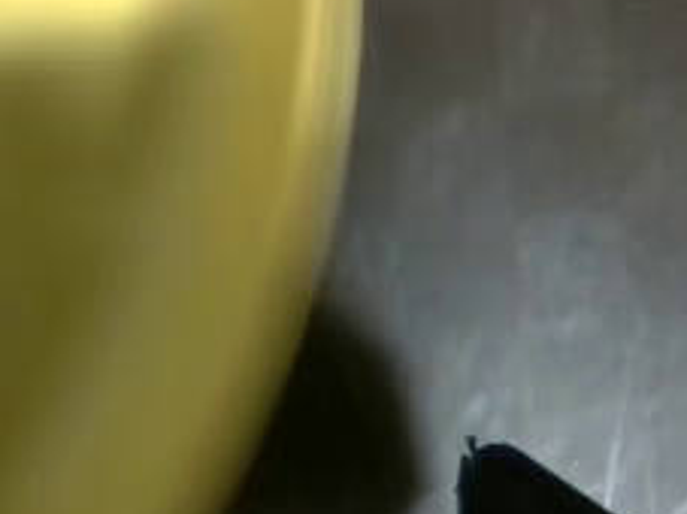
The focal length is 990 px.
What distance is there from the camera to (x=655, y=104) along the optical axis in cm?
11.4

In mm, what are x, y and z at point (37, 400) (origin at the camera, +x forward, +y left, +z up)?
(109, 35, -17)

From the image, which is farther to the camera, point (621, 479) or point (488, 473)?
point (621, 479)

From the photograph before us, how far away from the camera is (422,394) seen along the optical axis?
0.111m

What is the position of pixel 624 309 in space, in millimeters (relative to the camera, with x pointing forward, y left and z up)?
(116, -29, -5)

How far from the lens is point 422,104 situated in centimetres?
10.7

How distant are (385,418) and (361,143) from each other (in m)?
0.029

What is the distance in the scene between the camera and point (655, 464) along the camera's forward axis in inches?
4.69

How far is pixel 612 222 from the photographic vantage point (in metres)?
0.114

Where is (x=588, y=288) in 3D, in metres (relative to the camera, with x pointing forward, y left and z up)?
(0.114, -0.025, -0.003)

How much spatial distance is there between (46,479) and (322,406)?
0.032 m

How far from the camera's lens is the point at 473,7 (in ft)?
0.351

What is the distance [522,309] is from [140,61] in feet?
0.161

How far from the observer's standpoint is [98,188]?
108mm

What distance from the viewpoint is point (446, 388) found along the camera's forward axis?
11.1 cm

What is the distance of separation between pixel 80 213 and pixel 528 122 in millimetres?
49

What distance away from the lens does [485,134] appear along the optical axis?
109 millimetres

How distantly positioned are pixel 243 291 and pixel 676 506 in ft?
0.174
